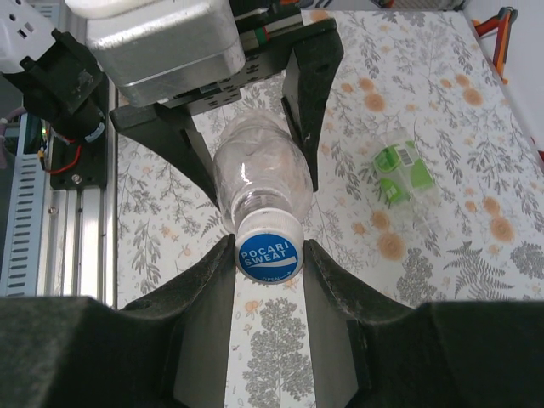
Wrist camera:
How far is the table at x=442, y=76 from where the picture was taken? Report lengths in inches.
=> I'd estimate 25.2 inches.
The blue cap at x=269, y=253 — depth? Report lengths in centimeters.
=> Close to 13.5 centimeters.
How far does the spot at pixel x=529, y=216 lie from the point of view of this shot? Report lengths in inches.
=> It's roughly 21.5 inches from the lens.
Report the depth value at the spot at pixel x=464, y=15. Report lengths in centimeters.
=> Its depth is about 73.0 centimeters.
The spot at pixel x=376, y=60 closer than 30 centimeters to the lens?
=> No.
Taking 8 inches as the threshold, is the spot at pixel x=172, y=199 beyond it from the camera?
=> Yes.
